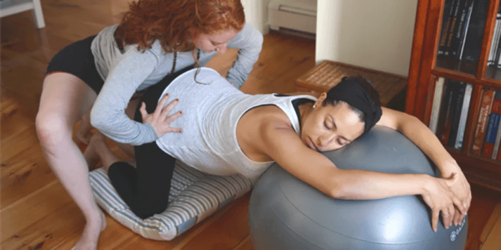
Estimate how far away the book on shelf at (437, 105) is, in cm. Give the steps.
Opposite edges: (441, 77), (431, 131)
Physical size: about 20.3 cm
Size in pixels = sqrt((441 - 431)^2 + (131 - 77)^2) = 55 px
Focal length: about 470 px
Depth = focal length * physical size / size in pixels = 470 * 20.3 / 55 = 173.5 cm
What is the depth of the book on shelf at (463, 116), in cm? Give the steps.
Opposite edges: (469, 84), (457, 148)
Physical size: about 23.7 cm
Size in pixels = sqrt((469 - 457)^2 + (148 - 84)^2) = 65 px
Depth = focal length * physical size / size in pixels = 470 * 23.7 / 65 = 171.4 cm
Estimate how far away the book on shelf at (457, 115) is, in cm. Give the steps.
Opposite edges: (460, 82), (450, 147)
Physical size: about 23.8 cm
Size in pixels = sqrt((460 - 450)^2 + (147 - 82)^2) = 66 px
Depth = focal length * physical size / size in pixels = 470 * 23.8 / 66 = 169.5 cm
